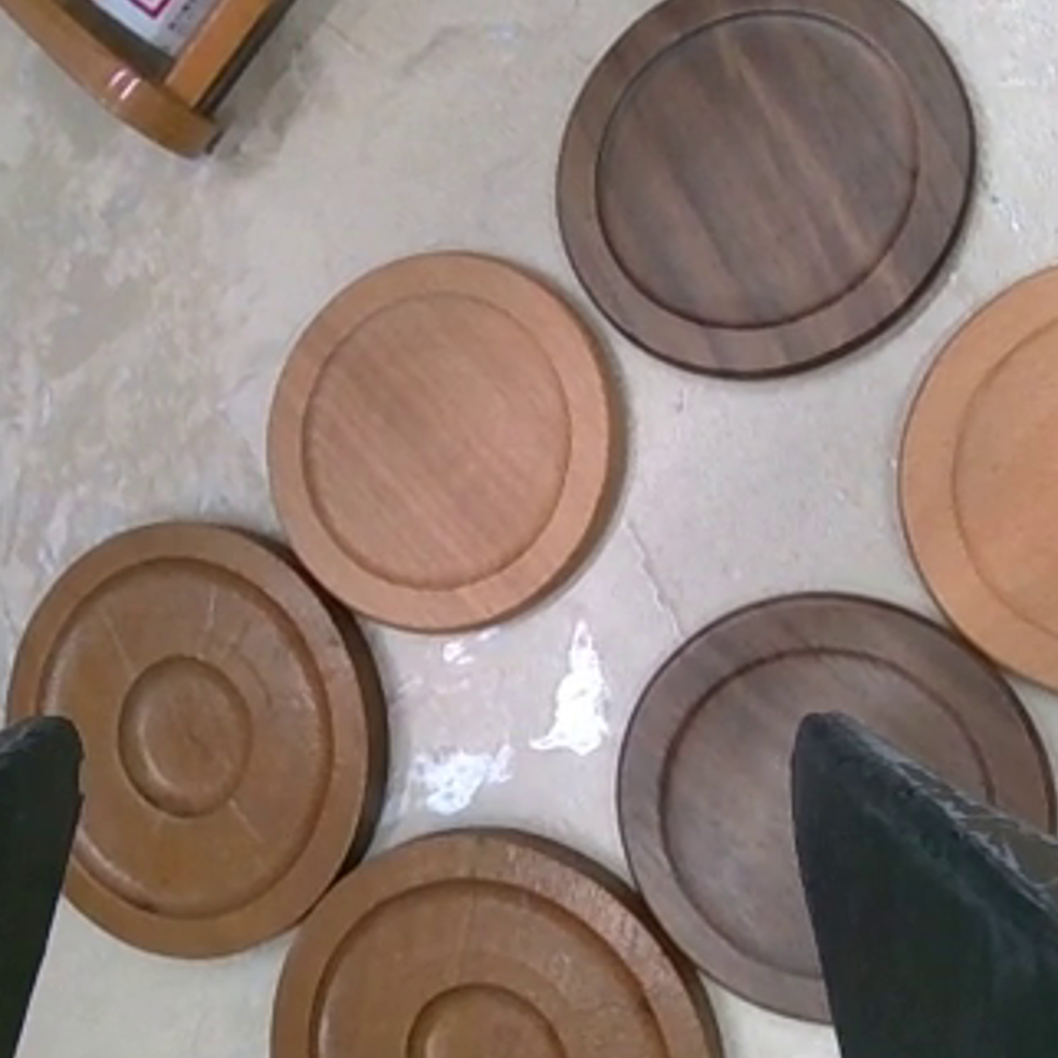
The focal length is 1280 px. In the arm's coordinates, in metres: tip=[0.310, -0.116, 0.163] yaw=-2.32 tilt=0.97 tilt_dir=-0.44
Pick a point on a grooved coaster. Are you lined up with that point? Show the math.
Grooved coaster: pixel (497, 1046)
Where the gripper would land if it went straight down: (719, 692)
Gap right in the picture ≈ -0.053 m
Gap up in the picture ≈ -0.082 m
Picture right, in the arm's axes = (cos(yaw), sin(yaw)) = (cos(-2.32), sin(-2.32)) = (-0.681, -0.732)
Picture up, in the arm's axes = (-sin(yaw), cos(yaw)) = (0.732, -0.681)
Move = gap right * picture right + gap up * picture up = -0.053 * (-0.681, -0.732) + (-0.082) * (0.732, -0.681) = (-0.024, 0.095) m
Goal = tip + move = (0.310, -0.116) + (-0.024, 0.095) = (0.286, -0.021) m
Distance to move = sqrt((-0.024)^2 + 0.095^2) = 0.098 m
Lined up (within 0.02 m)? 0.098 >= 0.02, so no
